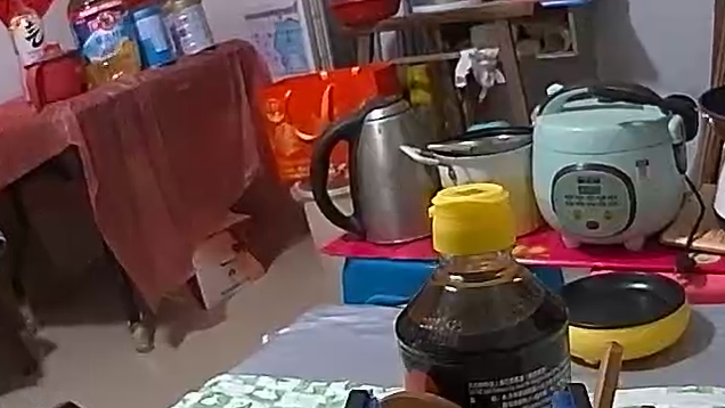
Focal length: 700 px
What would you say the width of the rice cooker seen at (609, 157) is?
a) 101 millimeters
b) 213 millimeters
b
